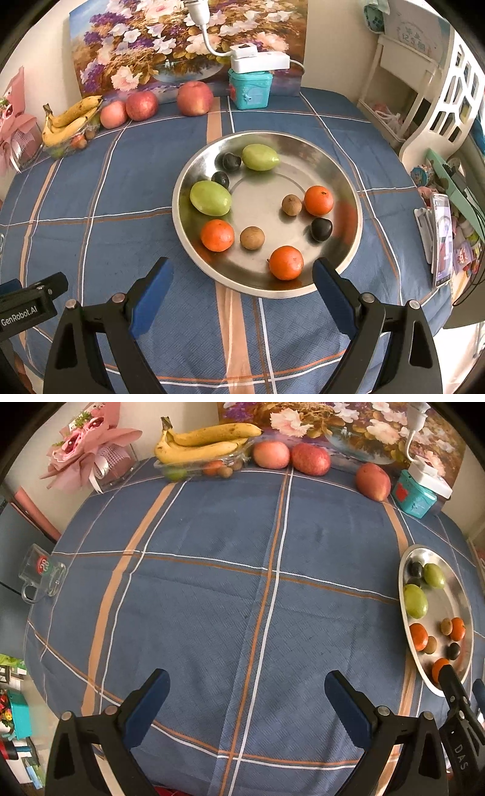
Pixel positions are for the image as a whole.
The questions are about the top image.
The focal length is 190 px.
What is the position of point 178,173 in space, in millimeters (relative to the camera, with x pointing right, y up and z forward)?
(-92, 50, 256)

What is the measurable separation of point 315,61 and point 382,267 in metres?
0.54

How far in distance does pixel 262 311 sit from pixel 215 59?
470 mm

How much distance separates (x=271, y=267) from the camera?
0.583 feet

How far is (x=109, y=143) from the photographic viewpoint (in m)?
0.30

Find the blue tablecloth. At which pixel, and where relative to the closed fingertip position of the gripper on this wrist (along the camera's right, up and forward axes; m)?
[121, 181], offset (-0.194, 0.079, 0.122)

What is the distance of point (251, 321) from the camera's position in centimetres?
16.4

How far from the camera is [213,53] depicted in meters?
0.25

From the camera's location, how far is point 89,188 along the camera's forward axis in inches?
9.58

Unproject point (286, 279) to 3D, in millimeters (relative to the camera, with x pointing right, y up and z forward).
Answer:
(43, -71, 171)

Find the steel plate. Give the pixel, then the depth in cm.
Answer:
(353,211), 20.3 cm

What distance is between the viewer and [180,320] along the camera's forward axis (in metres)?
0.16

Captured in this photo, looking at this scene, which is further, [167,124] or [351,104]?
[351,104]

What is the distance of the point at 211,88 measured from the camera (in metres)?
0.37

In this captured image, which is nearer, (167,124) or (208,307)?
(208,307)

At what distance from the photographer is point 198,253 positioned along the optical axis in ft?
0.56

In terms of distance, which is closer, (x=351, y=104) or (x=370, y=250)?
(x=370, y=250)

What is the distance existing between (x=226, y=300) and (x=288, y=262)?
75mm

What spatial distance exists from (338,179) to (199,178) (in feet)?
0.63
